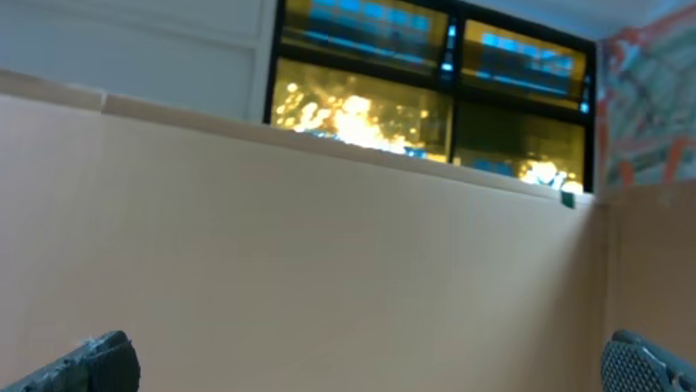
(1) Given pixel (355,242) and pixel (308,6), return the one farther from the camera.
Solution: pixel (308,6)
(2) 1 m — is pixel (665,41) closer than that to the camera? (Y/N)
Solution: N
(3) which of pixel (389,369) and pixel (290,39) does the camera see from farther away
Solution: pixel (290,39)
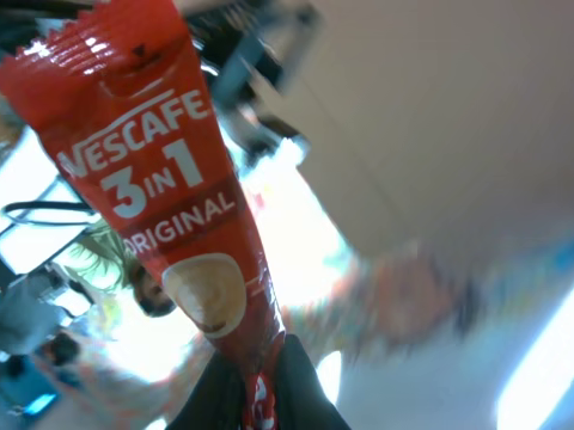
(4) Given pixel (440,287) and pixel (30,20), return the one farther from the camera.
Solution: pixel (440,287)
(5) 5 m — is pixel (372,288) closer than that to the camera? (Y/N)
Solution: Y
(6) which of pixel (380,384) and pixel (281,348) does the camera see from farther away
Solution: pixel (380,384)
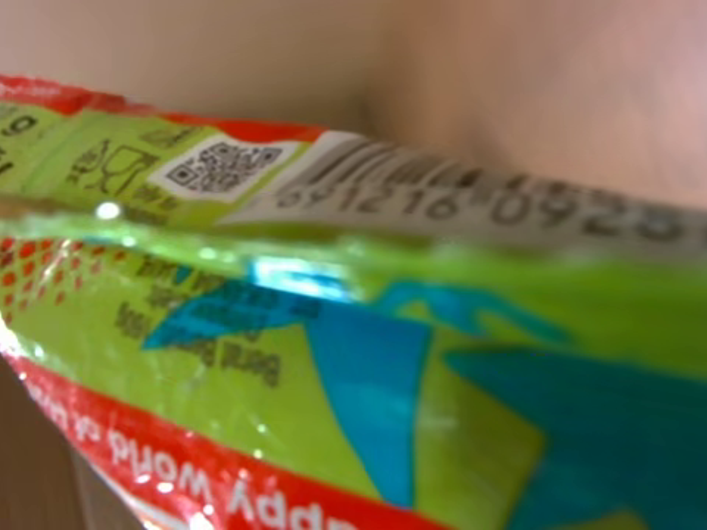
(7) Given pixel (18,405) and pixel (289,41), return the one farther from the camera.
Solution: pixel (18,405)
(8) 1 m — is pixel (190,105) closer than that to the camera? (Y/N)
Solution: Y
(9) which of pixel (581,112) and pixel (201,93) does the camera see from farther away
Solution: pixel (201,93)
